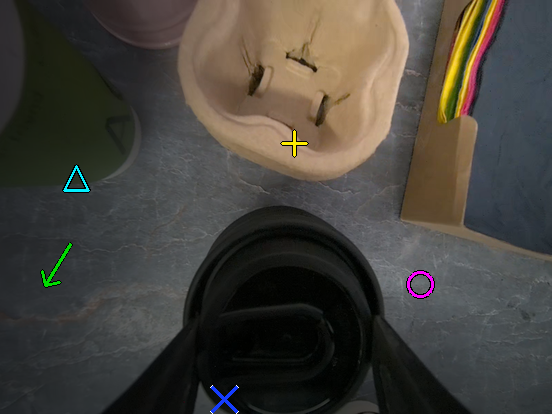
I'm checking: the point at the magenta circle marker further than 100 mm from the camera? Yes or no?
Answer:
yes
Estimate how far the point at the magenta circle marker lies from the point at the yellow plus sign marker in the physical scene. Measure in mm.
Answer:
160 mm
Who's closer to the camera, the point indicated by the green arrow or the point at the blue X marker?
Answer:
the point at the blue X marker
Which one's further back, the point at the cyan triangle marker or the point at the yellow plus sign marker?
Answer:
the point at the cyan triangle marker
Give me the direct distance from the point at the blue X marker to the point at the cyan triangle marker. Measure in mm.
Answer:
131 mm
